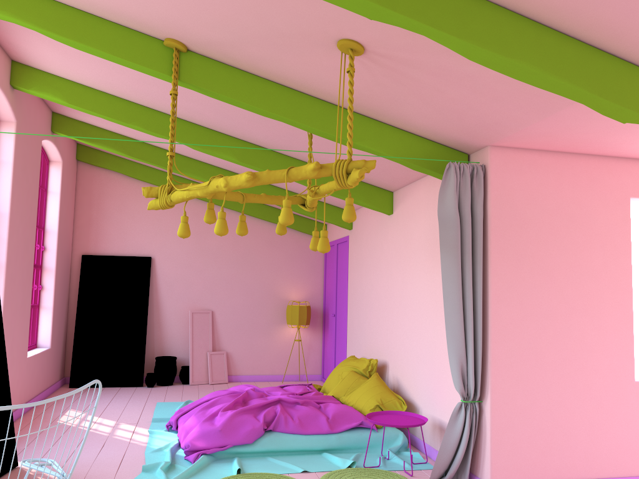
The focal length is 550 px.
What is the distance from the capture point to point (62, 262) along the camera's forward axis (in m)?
8.93

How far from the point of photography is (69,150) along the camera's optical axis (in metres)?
9.06

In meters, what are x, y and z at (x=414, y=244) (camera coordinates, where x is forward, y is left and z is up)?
(6.26, -1.08, 0.02)

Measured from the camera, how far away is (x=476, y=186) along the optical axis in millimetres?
4755

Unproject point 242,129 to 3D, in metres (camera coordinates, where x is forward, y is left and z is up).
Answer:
(6.23, 0.87, 1.31)

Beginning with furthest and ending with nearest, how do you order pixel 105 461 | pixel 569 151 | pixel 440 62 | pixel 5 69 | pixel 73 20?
pixel 5 69, pixel 105 461, pixel 569 151, pixel 73 20, pixel 440 62

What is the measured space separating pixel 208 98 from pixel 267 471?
3.63 m

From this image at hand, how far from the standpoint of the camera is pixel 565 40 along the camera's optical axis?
2.99 m

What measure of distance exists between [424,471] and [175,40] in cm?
438

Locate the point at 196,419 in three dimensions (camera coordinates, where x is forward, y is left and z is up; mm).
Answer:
(5903, 1308, -1852)

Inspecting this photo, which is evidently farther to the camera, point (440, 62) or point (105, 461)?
point (105, 461)

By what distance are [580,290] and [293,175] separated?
111 inches

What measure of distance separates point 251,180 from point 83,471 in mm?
3187

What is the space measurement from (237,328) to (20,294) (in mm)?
4030

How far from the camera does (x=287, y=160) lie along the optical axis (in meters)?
6.74

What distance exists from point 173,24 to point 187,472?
3.72m

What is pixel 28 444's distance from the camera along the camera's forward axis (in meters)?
5.74

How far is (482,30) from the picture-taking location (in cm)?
288

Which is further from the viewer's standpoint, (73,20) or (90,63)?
(90,63)

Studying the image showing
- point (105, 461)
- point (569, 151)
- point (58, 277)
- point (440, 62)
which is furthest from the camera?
point (58, 277)

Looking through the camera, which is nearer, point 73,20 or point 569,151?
point 73,20

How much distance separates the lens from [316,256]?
10514mm

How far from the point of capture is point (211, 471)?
16.4 feet
